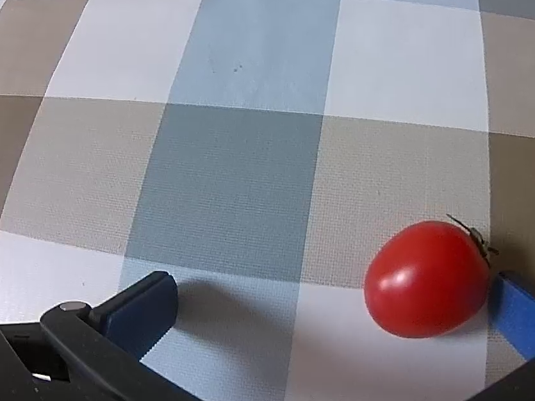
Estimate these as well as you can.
- Which way must the camera pan, left or right, for the red tomato at column 426, row 283 to arrive at the middle of the frame?
= right
- If the gripper is at the image centre, which way, left or right, must it move in the image to reach the red tomato at column 426, row 283?
= right
